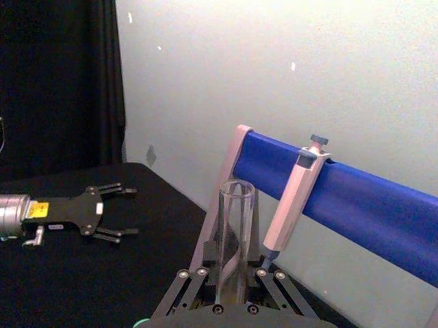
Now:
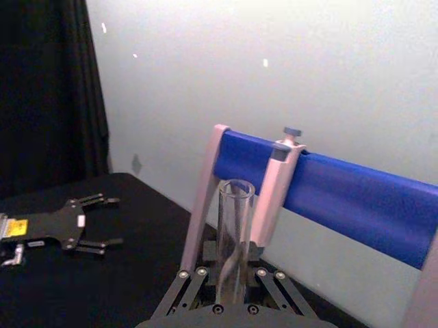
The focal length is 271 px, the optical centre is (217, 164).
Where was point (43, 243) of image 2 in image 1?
[62, 227]
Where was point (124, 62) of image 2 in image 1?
[147, 54]
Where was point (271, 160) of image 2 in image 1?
[295, 166]
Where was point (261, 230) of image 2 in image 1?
[279, 235]
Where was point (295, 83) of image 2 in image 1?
[321, 89]
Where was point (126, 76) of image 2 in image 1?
[149, 68]
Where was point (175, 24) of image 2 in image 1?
[203, 20]
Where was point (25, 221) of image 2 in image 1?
[46, 204]
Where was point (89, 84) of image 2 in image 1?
[111, 73]
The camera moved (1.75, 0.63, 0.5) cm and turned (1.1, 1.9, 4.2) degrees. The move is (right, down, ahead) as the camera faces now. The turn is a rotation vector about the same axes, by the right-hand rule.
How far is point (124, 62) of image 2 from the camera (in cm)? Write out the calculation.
Match in image 1: (147, 54)
Lens distortion: small
Without the rotation = (147, 54) rotated by (-1.1, -1.9, -4.2) degrees = (130, 65)
Disparity in x = 130 - 124 = 6 px, too small to triangulate
Estimated depth ≈ 76.0 cm
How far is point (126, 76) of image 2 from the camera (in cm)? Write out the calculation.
Match in image 1: (149, 68)
Lens distortion: small
Without the rotation = (149, 68) rotated by (-1.1, -1.9, -4.2) degrees = (133, 79)
Disparity in x = 133 - 126 = 7 px, too small to triangulate
Estimated depth ≈ 77.0 cm
